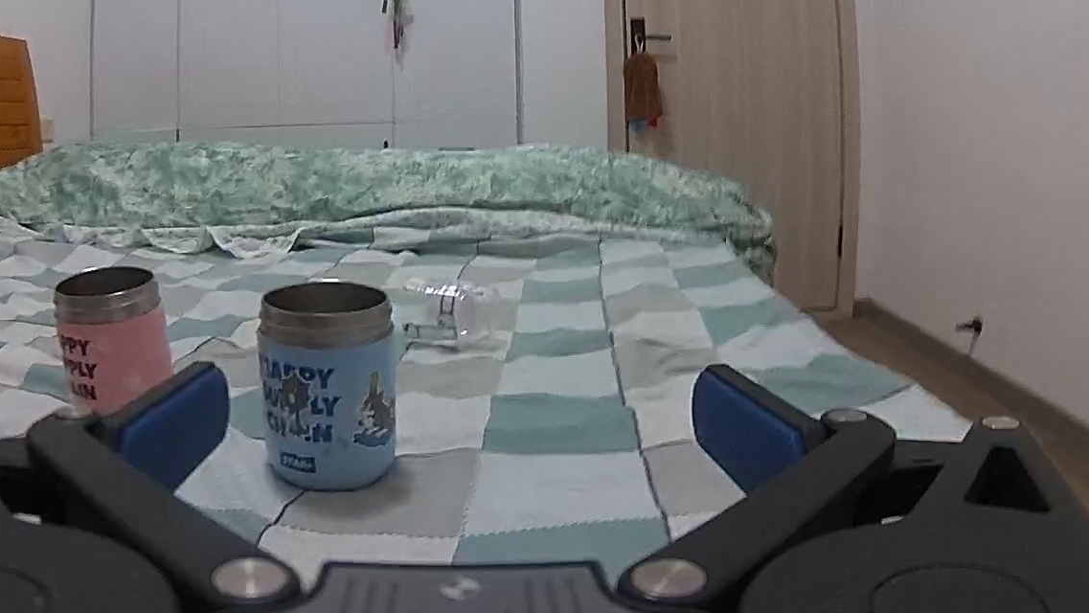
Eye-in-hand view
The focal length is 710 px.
Operator: Check whether the width of the blue cup at <328, 385> is under 20 cm.
Robot: yes
Operator: Along the viewing direction, how far away is the blue cup at <328, 385> (cm)? Just the number.
Robot: 37.4
